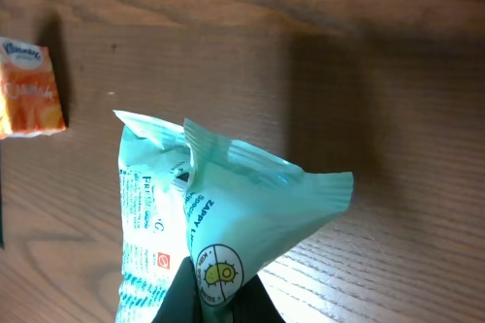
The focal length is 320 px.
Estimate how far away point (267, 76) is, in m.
0.193
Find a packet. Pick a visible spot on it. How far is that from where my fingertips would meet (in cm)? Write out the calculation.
Where the fingertips would meet: pixel (208, 282), depth ≈ 9.5 cm
Packet: pixel (15, 65), depth ≈ 23.6 cm
Ahead = object depth - fingertip depth = 23.6 - 9.5 = 14.1 cm
Right of the fingertips ≈ -14.7 cm
Down from the fingertips ≈ -11.1 cm
Distance = sqrt(ahead^2 + right^2 + down^2) = sqrt(14.1^2 + (-14.7)^2 + (-11.1)^2) = 23.2 cm
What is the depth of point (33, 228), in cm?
31.2
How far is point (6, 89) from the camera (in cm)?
22.9
